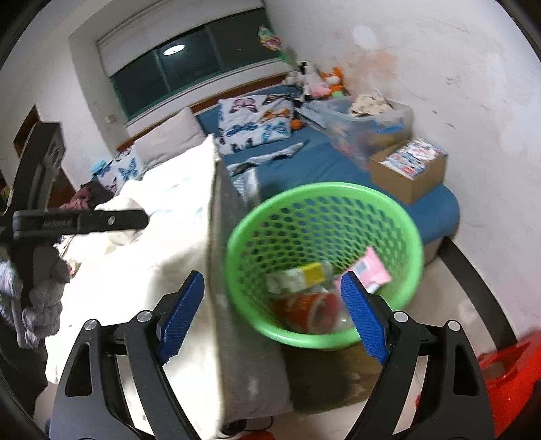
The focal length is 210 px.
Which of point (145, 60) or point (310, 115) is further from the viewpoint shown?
point (145, 60)

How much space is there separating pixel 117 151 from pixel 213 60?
149.4 centimetres

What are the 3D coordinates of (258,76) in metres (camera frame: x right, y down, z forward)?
(-0.161, -1.573, 1.930)

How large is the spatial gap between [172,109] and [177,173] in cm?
202.3

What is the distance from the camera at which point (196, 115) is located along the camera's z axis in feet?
4.89

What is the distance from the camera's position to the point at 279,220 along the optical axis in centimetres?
37.3

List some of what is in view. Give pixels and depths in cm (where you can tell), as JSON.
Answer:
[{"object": "green mesh basket", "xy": [324, 199]}, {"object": "blue bed", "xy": [304, 159], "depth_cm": 102.5}, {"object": "cardboard box", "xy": [409, 169], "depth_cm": 61.4}, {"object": "pink packet", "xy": [372, 267], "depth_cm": 32.8}, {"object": "orange cup", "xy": [304, 309], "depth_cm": 29.7}, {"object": "yellow-and-white wrapper", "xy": [297, 276], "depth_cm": 35.1}]

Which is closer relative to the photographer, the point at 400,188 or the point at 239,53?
the point at 400,188

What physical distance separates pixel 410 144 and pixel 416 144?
2.7cm

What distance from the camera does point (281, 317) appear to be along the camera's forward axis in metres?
0.34

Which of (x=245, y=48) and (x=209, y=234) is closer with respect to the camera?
(x=209, y=234)

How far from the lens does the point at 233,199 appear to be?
0.51 m

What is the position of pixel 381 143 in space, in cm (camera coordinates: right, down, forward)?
(43.5, -30.0, 71.0)

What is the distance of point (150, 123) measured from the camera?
199.4 cm

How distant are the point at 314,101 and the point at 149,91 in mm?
2012

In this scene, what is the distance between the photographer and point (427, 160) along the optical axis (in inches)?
22.91

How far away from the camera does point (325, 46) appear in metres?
1.01

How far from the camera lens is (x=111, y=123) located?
1624mm
